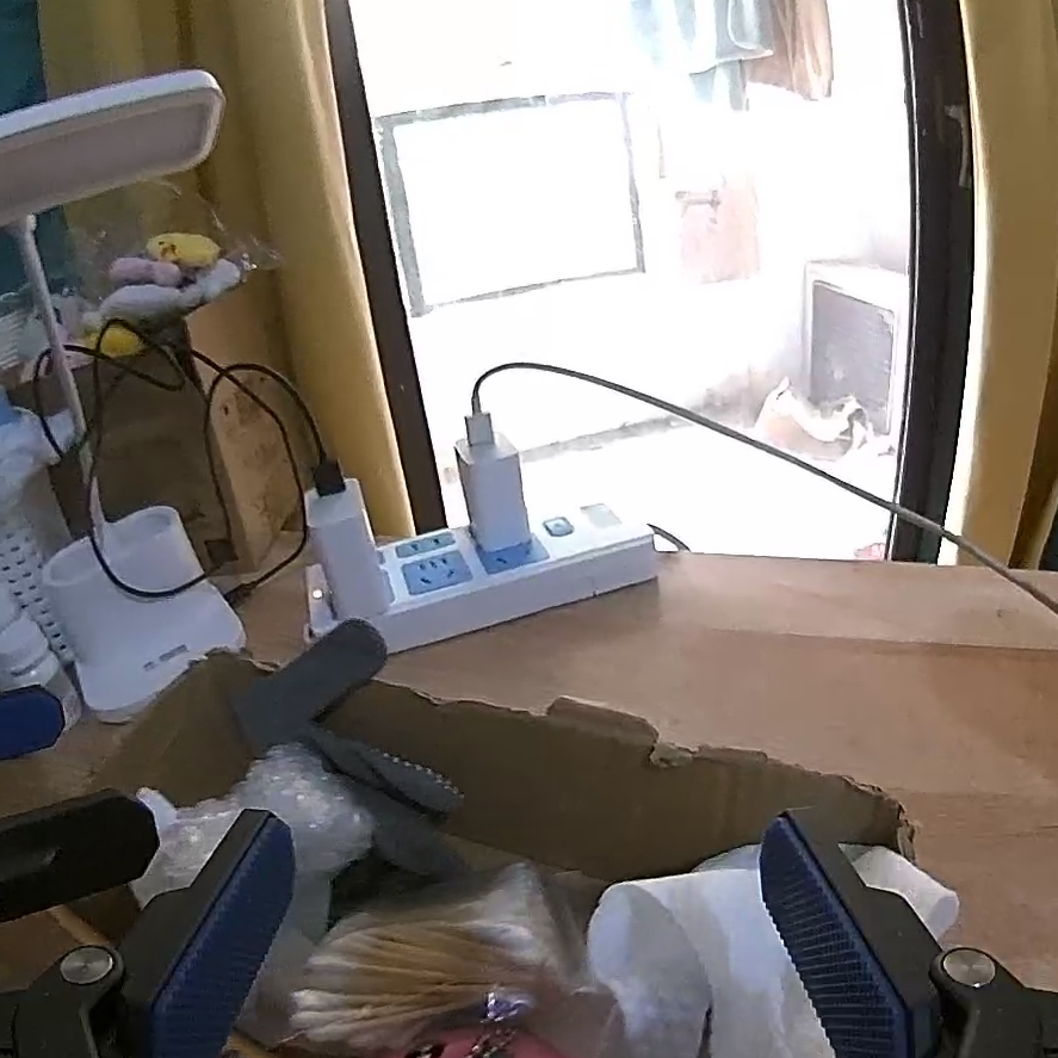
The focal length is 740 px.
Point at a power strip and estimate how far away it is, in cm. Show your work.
Pixel: (447, 583)
Endpoints: (390, 599), (646, 526)
Size in pixels = sqrt((646 - 390)^2 + (599 - 526)^2) = 266 px
Real size ≈ 14.3 cm
Depth = focal length * real size / size in pixels = 740 * 14.3 / 266 = 39.8 cm
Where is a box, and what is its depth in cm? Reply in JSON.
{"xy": [580, 787], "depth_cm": 22.8}
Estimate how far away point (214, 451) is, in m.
0.419
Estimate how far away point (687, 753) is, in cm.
20.4
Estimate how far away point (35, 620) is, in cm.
35.9
